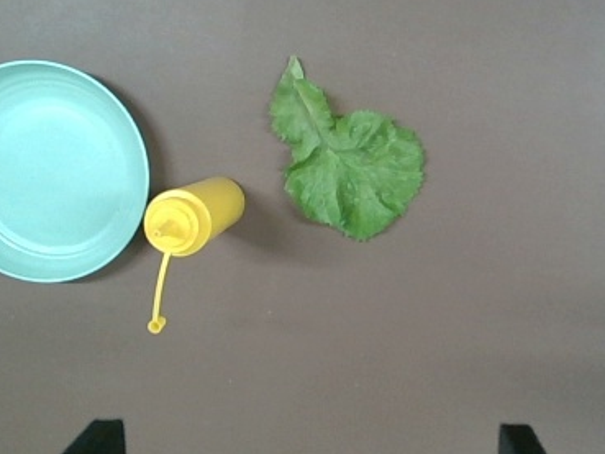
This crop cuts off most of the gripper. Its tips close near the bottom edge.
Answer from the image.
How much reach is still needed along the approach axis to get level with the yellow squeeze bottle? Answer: about 27.8 cm
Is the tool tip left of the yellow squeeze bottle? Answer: no
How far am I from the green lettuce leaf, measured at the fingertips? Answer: about 41.2 cm
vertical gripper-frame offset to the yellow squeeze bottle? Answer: up by 2.4 cm
